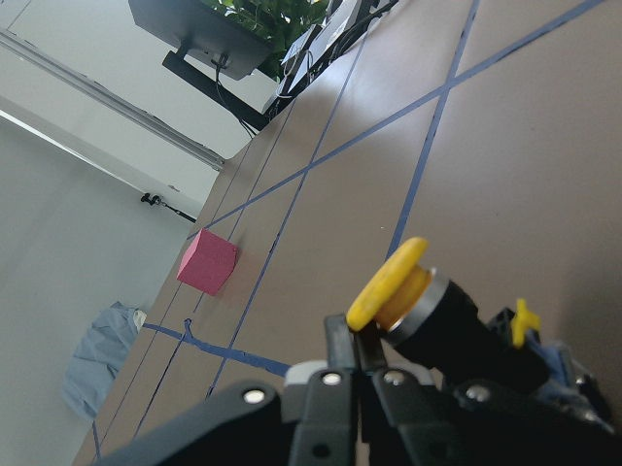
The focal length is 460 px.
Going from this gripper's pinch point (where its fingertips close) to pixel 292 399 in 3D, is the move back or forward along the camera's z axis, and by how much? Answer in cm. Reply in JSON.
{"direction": "back", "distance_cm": 5.6}

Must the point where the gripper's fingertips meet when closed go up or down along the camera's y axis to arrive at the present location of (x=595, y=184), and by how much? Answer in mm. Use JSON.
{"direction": "up", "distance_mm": 59}

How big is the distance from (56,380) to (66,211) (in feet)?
2.505

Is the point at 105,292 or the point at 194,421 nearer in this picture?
the point at 194,421

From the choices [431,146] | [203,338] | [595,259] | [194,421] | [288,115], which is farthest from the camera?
[288,115]

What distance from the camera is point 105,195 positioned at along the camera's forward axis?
222.5cm

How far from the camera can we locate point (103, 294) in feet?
6.998

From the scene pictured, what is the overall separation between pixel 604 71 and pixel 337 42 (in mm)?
730

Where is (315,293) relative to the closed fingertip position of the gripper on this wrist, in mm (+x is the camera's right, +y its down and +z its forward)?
(-14, 12, 214)

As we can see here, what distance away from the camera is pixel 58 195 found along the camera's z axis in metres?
2.132

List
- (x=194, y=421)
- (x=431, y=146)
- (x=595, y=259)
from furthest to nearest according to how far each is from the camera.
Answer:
(x=431, y=146), (x=595, y=259), (x=194, y=421)

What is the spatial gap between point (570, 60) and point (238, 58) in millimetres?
923

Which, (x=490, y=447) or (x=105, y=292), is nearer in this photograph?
(x=490, y=447)

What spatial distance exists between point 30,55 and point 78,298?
1259 mm

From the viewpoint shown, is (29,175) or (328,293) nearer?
(328,293)

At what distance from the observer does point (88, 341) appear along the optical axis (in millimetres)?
2000

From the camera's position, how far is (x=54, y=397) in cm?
196.3

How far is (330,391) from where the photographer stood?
0.105m

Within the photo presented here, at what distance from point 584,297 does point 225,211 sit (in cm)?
77.7

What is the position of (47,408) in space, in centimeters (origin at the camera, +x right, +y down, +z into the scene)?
(-116.7, 75.9, 194.3)

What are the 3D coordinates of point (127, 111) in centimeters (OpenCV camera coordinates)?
(-49.1, -31.0, 116.7)

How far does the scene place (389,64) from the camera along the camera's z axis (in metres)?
0.492

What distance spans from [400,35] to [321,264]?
288mm

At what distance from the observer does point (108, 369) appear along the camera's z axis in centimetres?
198.3

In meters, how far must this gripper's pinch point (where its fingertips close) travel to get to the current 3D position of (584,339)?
0.085

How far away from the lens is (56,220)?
2109 mm

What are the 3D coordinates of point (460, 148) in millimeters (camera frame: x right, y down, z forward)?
(92, -55, 296)
